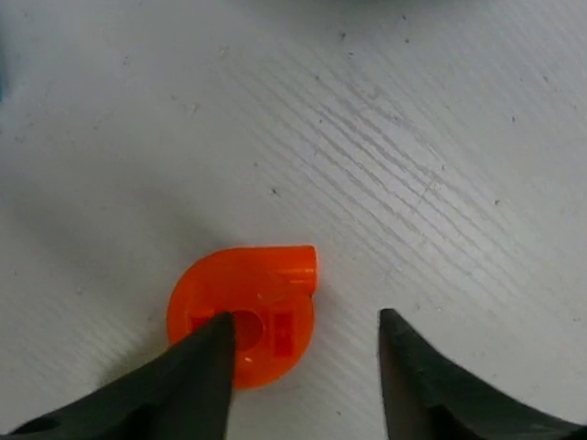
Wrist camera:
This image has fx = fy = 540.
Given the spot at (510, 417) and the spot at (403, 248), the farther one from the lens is the spot at (403, 248).
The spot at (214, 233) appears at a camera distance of 17.1 cm.
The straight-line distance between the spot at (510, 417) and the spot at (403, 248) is 10.9 cm.
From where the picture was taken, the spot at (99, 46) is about 16.3 cm away.
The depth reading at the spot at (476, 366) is 18.5 cm.
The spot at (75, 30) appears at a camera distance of 16.1 cm.
